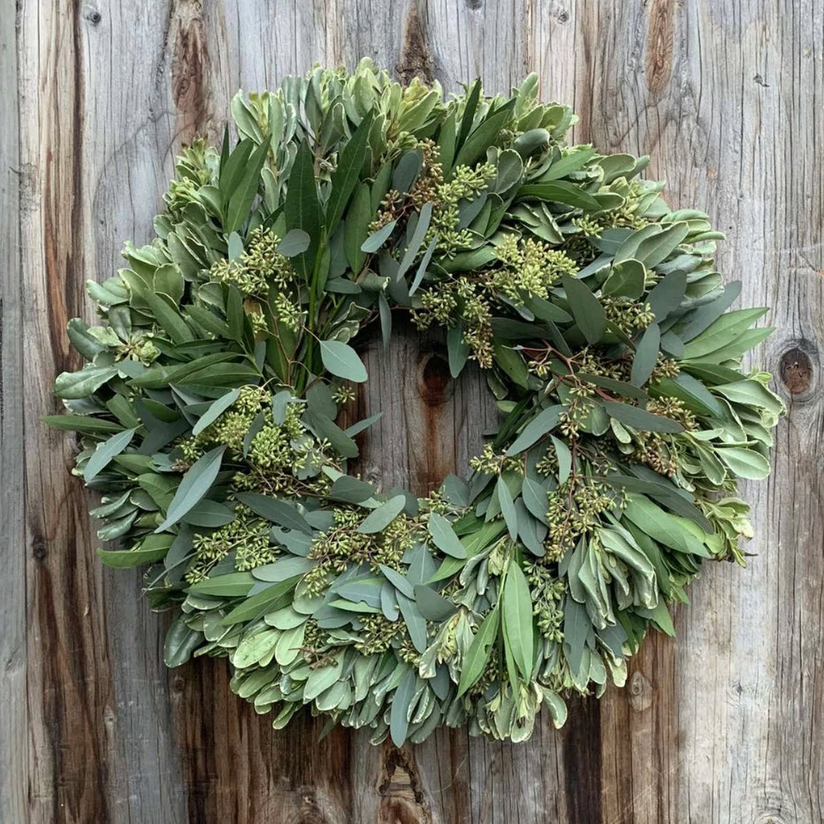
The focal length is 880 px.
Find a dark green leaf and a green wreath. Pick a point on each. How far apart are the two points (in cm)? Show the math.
Dark green leaf: at (303, 208), depth: about 63.8 cm
Green wreath: at (287, 373), depth: about 66.9 cm
Gap across the image: about 12.0 cm
Depth gap = 66.9 - 63.8 = 3.1 cm
Straight-line distance = sqrt(gap across the image^2 + depth gap^2) = sqrt(12.0^2 + 3.1^2) = 12.4 cm
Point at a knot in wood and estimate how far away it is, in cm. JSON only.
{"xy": [434, 379], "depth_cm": 75.1}
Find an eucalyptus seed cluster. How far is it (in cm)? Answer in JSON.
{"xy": [358, 546], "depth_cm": 66.7}
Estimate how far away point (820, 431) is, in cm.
76.3
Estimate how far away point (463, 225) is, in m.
0.654
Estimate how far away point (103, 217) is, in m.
0.748
